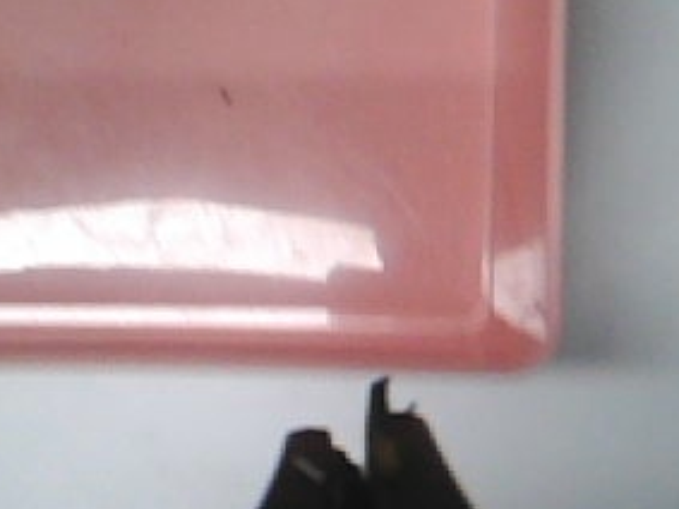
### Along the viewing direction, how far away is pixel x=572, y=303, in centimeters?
The camera is separated from pixel x=572, y=303 by 40.1cm.

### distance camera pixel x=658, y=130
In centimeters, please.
Pixel x=658, y=130 sits 40.5cm from the camera.

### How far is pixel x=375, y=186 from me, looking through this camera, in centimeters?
The depth of pixel x=375, y=186 is 40.2cm.

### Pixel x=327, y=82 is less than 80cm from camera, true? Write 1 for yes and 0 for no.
1

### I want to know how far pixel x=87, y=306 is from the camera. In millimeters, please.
The estimated depth of pixel x=87, y=306 from the camera is 400mm.

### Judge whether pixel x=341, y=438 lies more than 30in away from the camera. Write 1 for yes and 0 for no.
0

